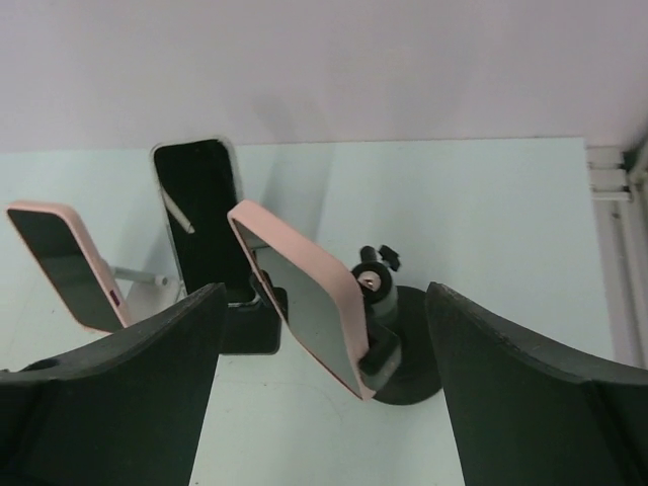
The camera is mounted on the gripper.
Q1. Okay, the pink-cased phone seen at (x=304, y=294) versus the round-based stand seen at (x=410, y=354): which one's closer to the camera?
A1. The pink-cased phone

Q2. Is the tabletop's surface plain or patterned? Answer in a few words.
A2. Plain, with no pattern

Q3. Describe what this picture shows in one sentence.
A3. Three phones, two of them in pink cases, are propped up on a pale tabletop, with two dark gripper fingers reaching in from the bottom of the view.

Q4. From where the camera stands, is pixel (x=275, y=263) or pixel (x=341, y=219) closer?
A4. Pixel (x=275, y=263)

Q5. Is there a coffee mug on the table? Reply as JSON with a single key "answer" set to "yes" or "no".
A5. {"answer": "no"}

